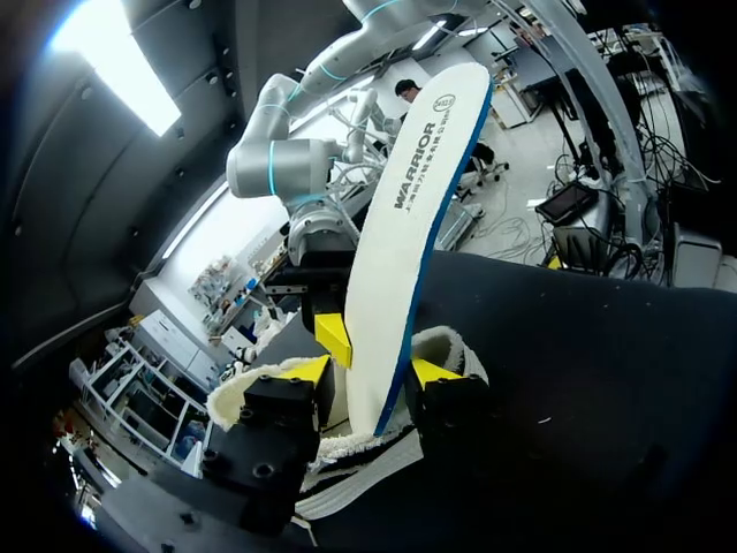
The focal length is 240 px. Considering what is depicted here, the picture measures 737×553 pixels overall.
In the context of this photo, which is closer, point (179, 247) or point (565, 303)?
point (565, 303)

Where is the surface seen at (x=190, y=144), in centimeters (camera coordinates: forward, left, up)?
(291.3, 310.4, 217.6)

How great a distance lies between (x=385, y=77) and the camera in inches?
169.44

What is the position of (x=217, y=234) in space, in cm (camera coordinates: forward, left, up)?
(403.0, 298.9, 70.7)

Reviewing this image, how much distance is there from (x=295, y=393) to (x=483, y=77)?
6.13 inches

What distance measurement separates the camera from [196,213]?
3621 millimetres

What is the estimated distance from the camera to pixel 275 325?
4.351 feet

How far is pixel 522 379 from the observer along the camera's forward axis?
0.13m

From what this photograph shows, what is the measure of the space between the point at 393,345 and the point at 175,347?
4303 millimetres

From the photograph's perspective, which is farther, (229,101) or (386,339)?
(229,101)

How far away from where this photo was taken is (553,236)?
30.62 inches

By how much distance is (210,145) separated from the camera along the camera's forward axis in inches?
134.85

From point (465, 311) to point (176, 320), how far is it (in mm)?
4806

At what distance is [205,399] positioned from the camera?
259.4cm

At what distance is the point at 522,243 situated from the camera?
51.38 inches

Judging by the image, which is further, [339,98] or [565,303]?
[339,98]

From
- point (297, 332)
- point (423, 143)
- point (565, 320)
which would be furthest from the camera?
point (297, 332)

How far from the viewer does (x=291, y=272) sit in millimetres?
234

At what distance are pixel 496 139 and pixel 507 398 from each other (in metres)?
4.05

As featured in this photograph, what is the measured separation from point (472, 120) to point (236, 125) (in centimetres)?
512.8

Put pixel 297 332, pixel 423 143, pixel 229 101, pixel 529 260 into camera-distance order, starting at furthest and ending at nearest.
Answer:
pixel 229 101
pixel 529 260
pixel 297 332
pixel 423 143

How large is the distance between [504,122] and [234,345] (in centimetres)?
552.7

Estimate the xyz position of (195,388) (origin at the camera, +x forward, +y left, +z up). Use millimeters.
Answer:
(2596, 2602, -1751)
